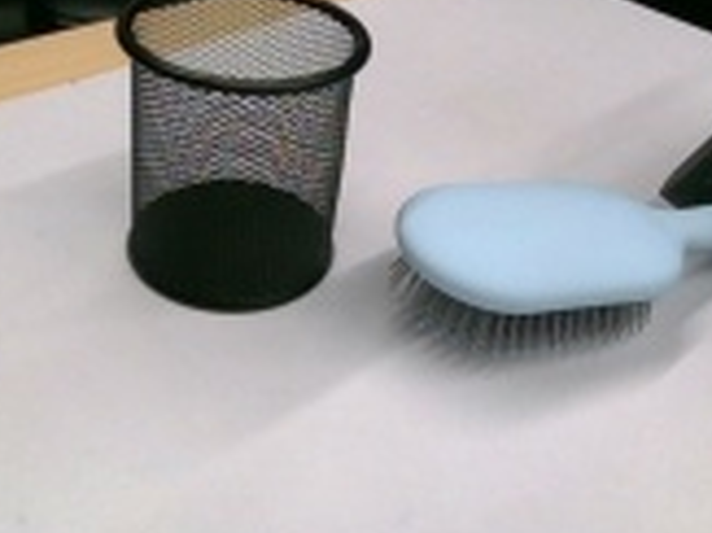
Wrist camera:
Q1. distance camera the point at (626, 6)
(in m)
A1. 0.672

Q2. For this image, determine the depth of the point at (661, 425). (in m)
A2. 0.339

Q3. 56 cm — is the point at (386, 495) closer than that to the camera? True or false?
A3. true

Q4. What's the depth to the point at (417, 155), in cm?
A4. 47.0

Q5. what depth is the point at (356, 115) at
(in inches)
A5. 19.6

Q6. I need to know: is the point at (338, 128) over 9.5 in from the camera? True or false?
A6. true

